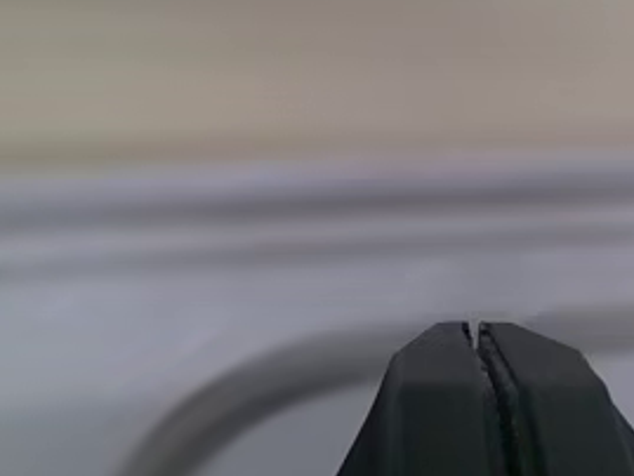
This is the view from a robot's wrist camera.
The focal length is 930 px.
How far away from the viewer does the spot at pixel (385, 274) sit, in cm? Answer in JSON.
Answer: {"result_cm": 11.6}
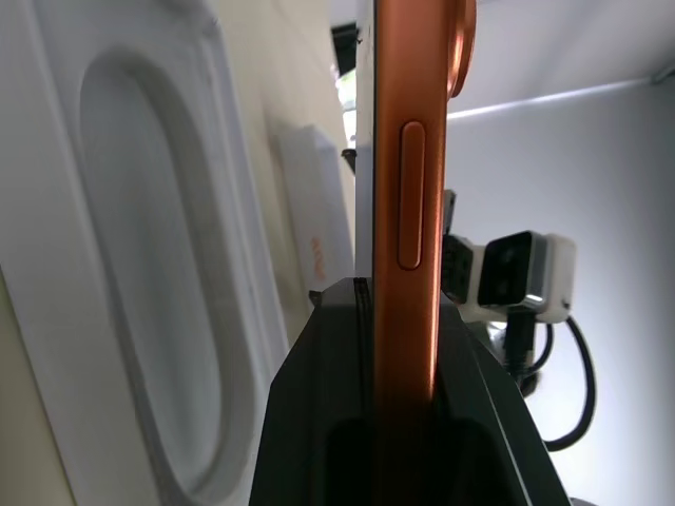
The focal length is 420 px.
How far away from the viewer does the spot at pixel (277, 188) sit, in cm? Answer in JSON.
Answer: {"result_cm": 28.6}
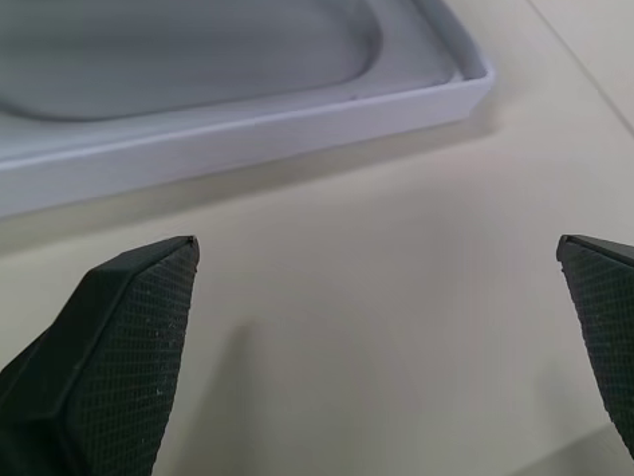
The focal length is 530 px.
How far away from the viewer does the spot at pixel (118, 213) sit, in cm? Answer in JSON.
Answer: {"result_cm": 14.0}
